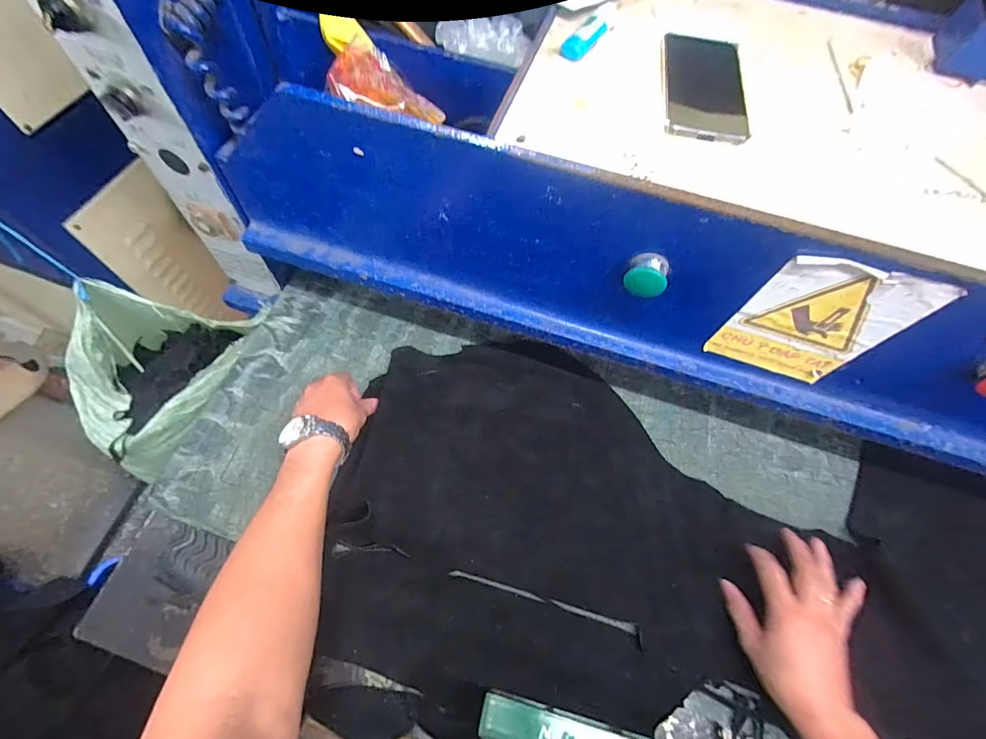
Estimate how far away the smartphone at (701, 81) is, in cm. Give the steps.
Opposite edges: (706, 38), (706, 139)
Real span parallel to the image plane ≈ 9.8 cm
Span in the image = 139 - 38 = 101 px
Focal length ≈ 440 px
Distance from the camera = focal length × real span / span in the image = 440 × 9.8 / 101 = 42.7 cm
